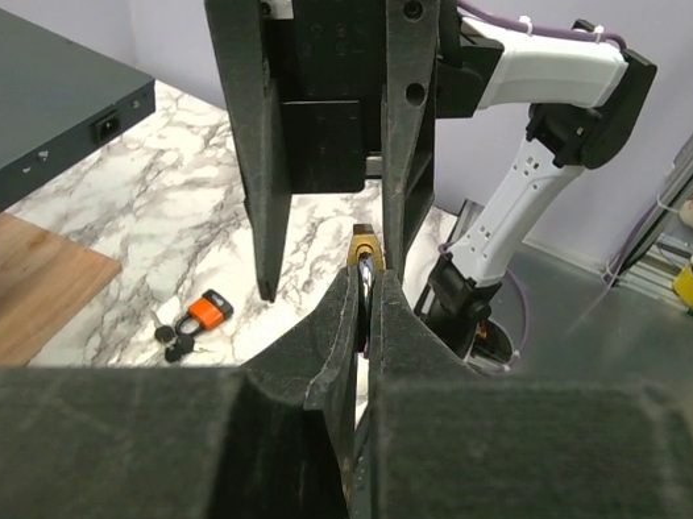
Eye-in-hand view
The along-axis distance from the fingertips to the padlock at (362, 249) works out to 1.8 cm.
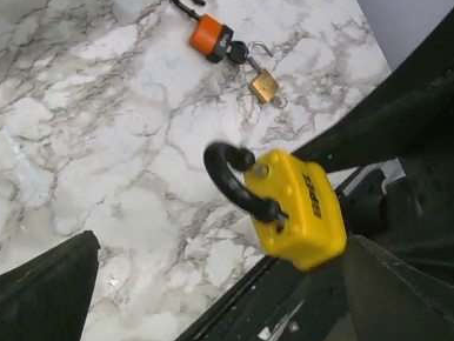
The along-axis distance from the fingertips to the orange-headed key at (207, 39) works out to 39.2 cm.
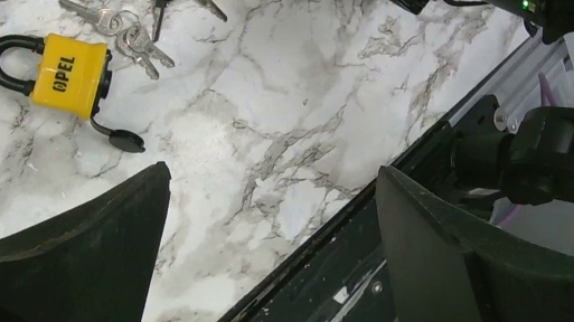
The along-axis distance from the fingertips to the yellow padlock at (67, 77) works out to 10.7 cm.
